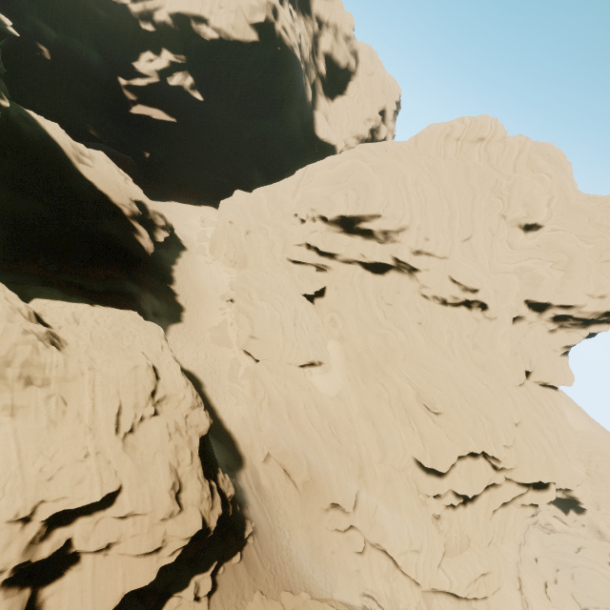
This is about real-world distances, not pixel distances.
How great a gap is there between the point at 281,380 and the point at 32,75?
5091cm

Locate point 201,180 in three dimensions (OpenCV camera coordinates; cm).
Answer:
(-2208, -2656, 6512)

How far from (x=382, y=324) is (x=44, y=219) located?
111 feet

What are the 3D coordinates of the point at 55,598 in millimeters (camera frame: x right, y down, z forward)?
(-9193, 10811, 11250)

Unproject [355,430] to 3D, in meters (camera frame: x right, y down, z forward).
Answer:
(4.63, 11.38, 27.69)

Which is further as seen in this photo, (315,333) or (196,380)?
(315,333)

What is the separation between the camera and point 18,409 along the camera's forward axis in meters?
12.2

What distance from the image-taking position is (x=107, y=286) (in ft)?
92.7

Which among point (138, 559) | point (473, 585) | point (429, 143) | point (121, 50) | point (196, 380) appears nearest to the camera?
point (138, 559)

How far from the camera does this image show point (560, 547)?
44844 mm

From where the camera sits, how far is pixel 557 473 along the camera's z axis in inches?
1192

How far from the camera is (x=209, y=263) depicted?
4131 centimetres

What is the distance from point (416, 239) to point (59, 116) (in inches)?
2029

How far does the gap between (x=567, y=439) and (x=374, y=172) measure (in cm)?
3559

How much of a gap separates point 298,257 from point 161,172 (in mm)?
38080

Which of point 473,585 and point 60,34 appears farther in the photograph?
point 60,34

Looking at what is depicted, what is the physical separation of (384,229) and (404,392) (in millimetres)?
17938

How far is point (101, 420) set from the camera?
14109mm

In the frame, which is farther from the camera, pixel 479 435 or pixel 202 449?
pixel 479 435

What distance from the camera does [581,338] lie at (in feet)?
114

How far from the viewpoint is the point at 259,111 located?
208 feet

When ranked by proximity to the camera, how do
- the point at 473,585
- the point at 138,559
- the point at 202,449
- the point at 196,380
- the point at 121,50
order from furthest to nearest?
1. the point at 121,50
2. the point at 473,585
3. the point at 196,380
4. the point at 202,449
5. the point at 138,559

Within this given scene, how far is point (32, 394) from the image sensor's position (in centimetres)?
1273
